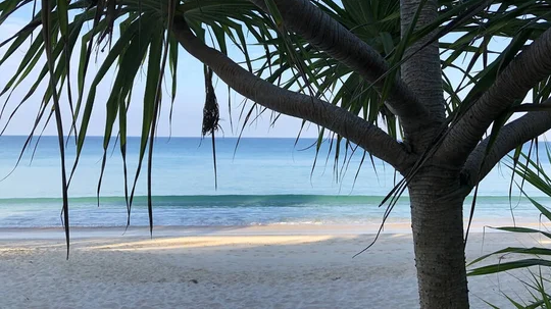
### what depth is the tree branch at 295,101 at
Depth: 268 cm.

### Say the depth of the point at 273,99.
Roughly 270 cm from the viewpoint.

### Give the depth of the point at 286,97 relative to the camera.
Maybe 268 cm.

### How much distance separates the camera from the point at 379,148?
Its depth is about 276 cm.

### Tell me if the point at 420,244 is nearer to the camera than 700 cm. Reply YES or NO.
YES

### What is the Euclidean distance between the point at 420,244 and the tree branch at 295,101?
I get 58 cm.

